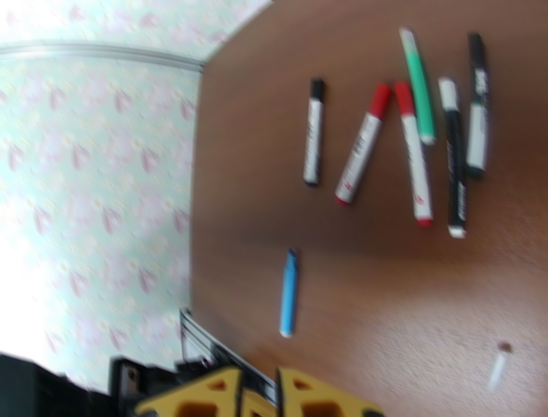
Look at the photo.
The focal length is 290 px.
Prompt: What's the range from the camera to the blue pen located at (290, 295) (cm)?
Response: 38.6

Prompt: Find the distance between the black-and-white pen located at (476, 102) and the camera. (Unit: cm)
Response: 17.4

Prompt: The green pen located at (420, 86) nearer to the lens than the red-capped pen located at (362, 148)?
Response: yep

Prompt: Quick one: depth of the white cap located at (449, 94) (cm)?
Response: 19.7

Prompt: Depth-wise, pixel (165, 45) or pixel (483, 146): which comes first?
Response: pixel (483, 146)

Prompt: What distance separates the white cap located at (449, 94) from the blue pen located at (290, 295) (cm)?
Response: 31.3

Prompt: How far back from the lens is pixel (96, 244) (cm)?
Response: 63.6

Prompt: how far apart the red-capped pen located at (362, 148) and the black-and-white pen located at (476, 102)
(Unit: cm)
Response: 13.7

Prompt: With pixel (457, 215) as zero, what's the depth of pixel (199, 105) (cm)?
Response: 49.5

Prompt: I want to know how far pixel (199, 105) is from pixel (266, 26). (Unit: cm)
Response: 30.8

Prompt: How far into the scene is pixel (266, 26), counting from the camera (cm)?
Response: 45.2

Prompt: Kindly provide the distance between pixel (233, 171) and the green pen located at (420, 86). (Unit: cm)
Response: 38.3

